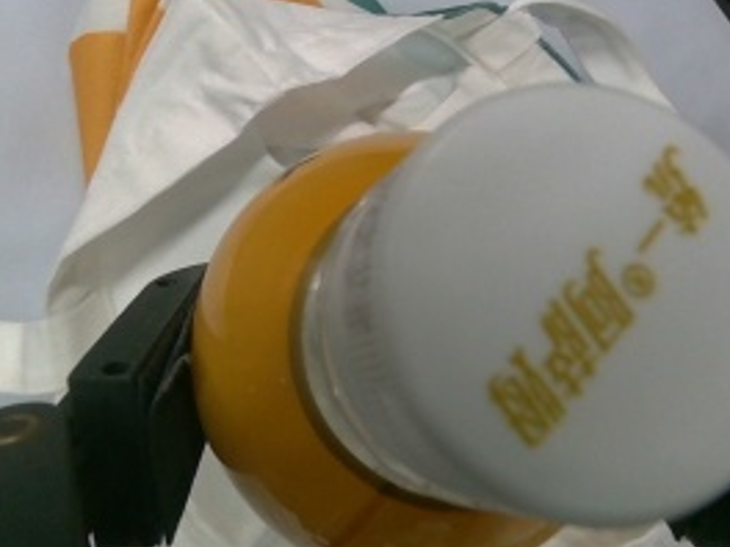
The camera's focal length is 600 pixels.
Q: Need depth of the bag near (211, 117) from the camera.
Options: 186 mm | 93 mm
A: 186 mm
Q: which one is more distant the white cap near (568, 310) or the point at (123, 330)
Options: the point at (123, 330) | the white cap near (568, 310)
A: the point at (123, 330)
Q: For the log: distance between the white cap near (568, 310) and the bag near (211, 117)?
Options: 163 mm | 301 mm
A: 163 mm
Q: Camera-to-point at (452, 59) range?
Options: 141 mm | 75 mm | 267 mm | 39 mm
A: 267 mm
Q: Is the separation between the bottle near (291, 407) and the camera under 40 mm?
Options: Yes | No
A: No
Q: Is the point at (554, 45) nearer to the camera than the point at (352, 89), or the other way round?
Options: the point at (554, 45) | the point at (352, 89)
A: the point at (352, 89)
